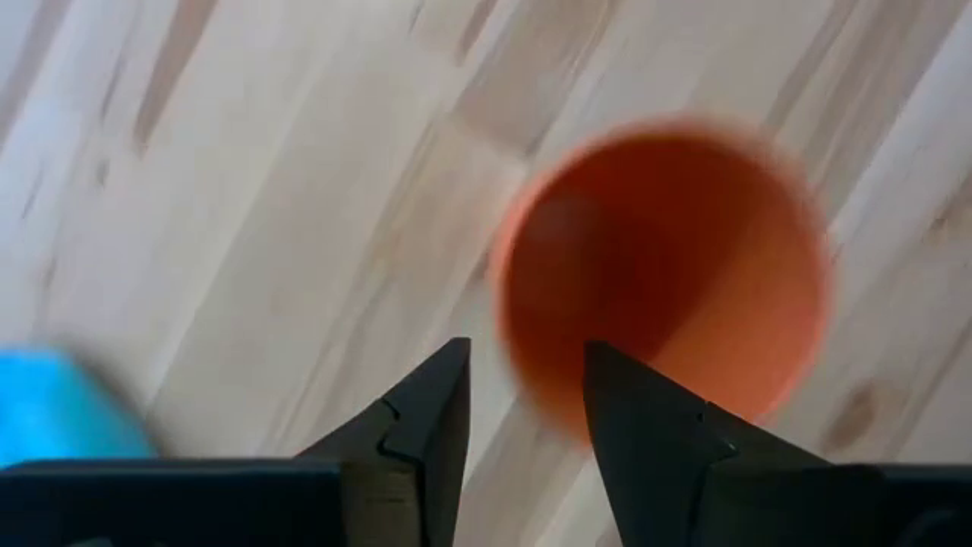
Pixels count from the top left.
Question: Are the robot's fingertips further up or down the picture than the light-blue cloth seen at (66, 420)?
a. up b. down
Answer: a

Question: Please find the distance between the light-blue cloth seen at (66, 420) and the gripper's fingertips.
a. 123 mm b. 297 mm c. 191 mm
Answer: c

